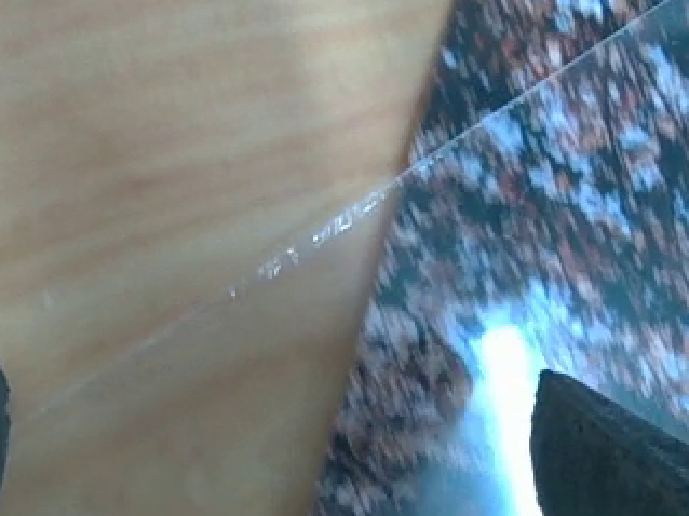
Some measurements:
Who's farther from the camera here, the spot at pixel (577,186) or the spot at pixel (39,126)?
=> The spot at pixel (577,186).
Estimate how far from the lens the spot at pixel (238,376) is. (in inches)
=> About 6.3 inches.
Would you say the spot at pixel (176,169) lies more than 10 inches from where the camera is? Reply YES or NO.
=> NO.
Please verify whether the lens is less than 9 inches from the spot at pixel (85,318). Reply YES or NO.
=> YES.
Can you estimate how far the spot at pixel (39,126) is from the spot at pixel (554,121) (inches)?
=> About 3.5 inches.
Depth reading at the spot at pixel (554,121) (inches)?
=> About 6.8 inches.
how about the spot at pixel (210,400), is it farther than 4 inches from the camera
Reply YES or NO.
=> YES.
